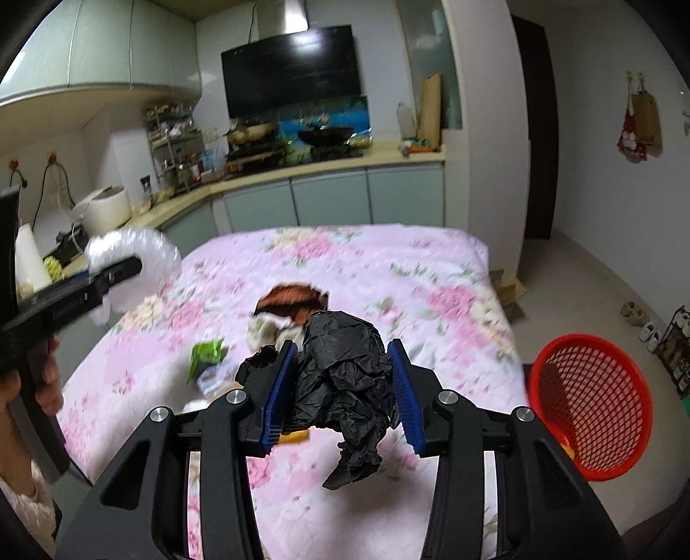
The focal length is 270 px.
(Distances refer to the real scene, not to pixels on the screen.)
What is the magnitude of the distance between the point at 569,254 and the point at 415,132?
161.6 cm

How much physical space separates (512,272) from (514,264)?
41 mm

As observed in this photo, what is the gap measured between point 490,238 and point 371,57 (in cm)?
135.9

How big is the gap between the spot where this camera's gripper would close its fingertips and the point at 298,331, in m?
0.140

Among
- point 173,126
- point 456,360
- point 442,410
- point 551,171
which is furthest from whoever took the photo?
point 551,171

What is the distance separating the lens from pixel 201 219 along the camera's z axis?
1.132 meters

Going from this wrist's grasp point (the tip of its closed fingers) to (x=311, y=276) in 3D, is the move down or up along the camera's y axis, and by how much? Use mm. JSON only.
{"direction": "up", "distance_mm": 47}

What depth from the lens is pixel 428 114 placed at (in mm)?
1100

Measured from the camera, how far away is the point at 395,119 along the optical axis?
1.486 metres

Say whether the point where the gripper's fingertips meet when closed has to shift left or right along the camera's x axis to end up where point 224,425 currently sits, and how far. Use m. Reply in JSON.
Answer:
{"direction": "left", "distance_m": 0.033}

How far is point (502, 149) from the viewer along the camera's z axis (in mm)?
830

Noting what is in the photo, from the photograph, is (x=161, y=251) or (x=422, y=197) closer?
(x=161, y=251)

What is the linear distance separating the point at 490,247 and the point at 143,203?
1.713 m

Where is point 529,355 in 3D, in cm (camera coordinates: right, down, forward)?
(85.4, 33.2, 96.2)

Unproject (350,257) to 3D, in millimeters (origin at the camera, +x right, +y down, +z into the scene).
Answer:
(14, -45, 474)

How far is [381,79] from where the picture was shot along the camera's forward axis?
1333 millimetres

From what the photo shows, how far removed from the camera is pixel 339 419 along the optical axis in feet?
0.295

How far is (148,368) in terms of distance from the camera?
0.284m

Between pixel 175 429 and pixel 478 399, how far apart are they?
232mm

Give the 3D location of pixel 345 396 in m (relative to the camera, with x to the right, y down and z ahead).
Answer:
(0.001, 0.043, 0.093)

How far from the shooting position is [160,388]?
25.4 cm

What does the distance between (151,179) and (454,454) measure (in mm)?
1703

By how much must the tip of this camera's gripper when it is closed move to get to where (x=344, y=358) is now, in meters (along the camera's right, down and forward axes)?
(0.000, -0.007, -0.030)

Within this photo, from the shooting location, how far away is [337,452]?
0.187 metres

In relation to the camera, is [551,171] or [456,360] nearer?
[456,360]

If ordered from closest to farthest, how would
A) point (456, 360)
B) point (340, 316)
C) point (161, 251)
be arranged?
point (340, 316) → point (161, 251) → point (456, 360)

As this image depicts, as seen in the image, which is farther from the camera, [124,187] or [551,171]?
[551,171]
